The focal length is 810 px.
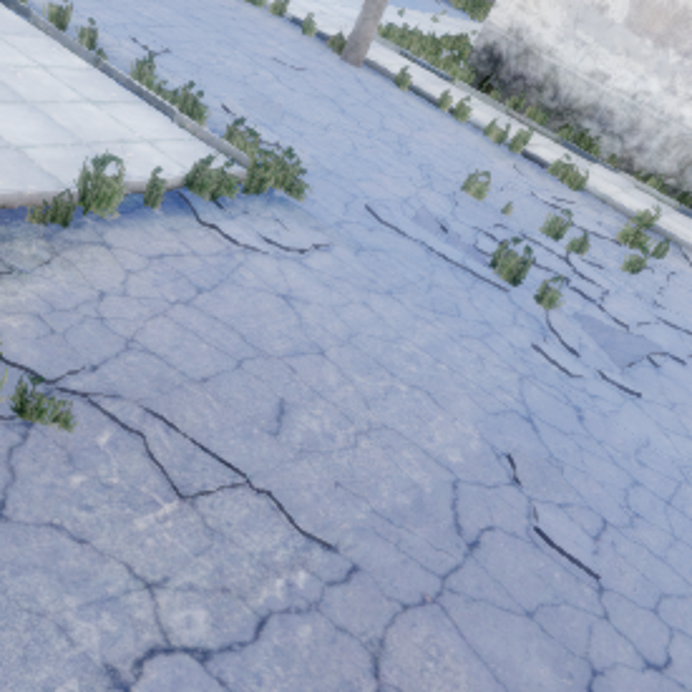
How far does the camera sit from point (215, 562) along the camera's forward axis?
4.66m

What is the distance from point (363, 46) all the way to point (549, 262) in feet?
27.3

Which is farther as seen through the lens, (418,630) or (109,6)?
(109,6)

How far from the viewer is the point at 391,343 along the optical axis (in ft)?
26.9

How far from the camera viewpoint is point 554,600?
19.3ft

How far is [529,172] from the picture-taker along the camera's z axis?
16.7 meters

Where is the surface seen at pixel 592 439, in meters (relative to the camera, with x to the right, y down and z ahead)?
(2.34, 0.98, 8.35)

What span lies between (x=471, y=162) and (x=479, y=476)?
9975mm

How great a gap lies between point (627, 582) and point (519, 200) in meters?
9.12

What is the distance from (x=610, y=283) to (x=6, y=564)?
10.9 metres

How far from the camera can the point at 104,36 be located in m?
12.8

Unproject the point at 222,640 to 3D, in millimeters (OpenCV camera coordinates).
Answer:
(-677, 1624, 4189)

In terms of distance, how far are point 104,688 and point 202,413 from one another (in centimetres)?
248

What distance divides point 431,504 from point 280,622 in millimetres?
2003

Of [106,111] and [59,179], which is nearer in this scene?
[59,179]

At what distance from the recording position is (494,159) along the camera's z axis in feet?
54.8

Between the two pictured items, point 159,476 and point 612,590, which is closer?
point 159,476

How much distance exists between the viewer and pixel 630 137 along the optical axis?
20.6 metres

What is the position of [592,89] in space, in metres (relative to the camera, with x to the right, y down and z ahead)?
(5.37, -5.62, 20.83)

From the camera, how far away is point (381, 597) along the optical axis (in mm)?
5066

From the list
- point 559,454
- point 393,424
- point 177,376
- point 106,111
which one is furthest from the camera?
point 106,111

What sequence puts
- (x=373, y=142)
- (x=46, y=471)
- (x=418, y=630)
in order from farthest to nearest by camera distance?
(x=373, y=142)
(x=418, y=630)
(x=46, y=471)

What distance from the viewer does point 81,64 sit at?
445 inches
